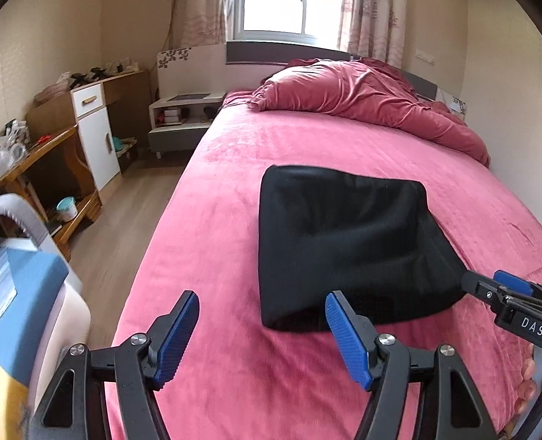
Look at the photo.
Query: Camera distance of point (318,268)? Tell me briefly.
Result: About 0.202 meters.
Query: Please report the distance between the lens and point (261,57). Tell me briefly.
Result: Looks like 1.364 meters.
Query: Measured from the camera, is point (257,370) farther than point (113,234)? True or false?
Result: False.
Query: Give the depth of point (434,320) relative to the camera. Tell me briefly.
Result: Estimated at 0.231 meters.
Query: State how much farther from the camera point (238,68) is than point (440,254). Tell me briefly.
Result: Close to 1.177 meters.
